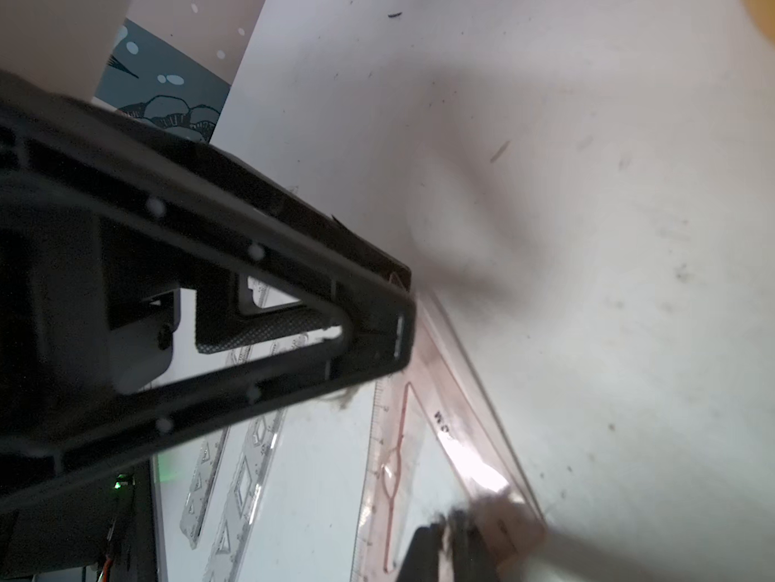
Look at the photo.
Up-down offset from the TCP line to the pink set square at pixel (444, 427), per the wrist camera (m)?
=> up: 0.012
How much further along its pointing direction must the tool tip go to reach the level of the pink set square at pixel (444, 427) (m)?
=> 0.028
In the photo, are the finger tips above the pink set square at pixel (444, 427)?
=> no
